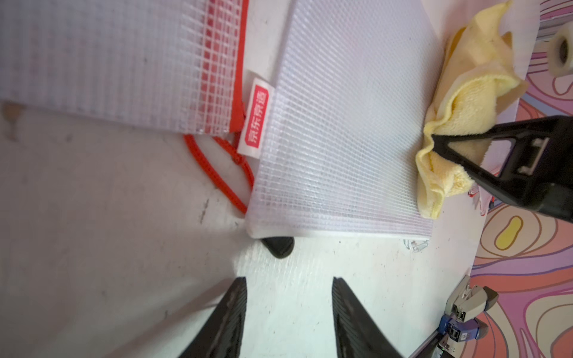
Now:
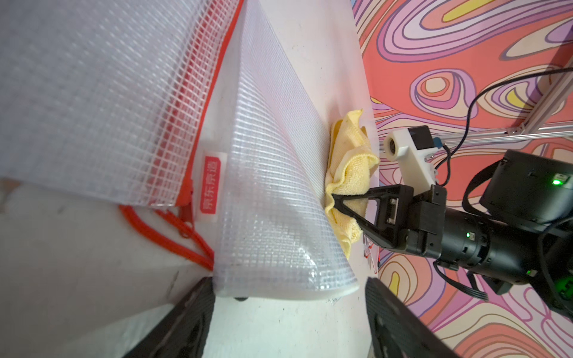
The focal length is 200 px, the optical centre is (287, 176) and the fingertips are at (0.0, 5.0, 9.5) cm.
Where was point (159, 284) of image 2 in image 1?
[189, 210]
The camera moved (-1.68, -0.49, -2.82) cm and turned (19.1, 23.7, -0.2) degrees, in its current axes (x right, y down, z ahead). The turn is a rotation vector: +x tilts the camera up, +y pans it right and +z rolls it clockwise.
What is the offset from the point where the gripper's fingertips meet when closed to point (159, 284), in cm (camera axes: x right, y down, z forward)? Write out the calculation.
Match in image 1: (189, 210)
Lens distortion: small
Corrected for the turn = (189, 210) rotated by (-19.1, -23.7, 0.2) degrees = (16, 320)
Disparity in x = 16 - 159 = -143 px
Pixels from centre = 16 - 287 = -271 px
Depth = (focal length × move right - pixels from centre × move ahead) / disparity = (200 × (-1.68) - (-271) × (-2.82)) / (-143) = (-336 - 764.22) / (-143) = -1100.22 / (-143) = 7.7 cm
Right of the camera ≈ -4.9 cm
Down from the camera ≈ 3.9 cm
From the fingertips = (right, down, depth) - fingertips = (-4.9, 3.9, 7.7) - (0.0, 5.0, 9.5) = (-4.9, -1.1, -1.8) cm
Between the fingers? no
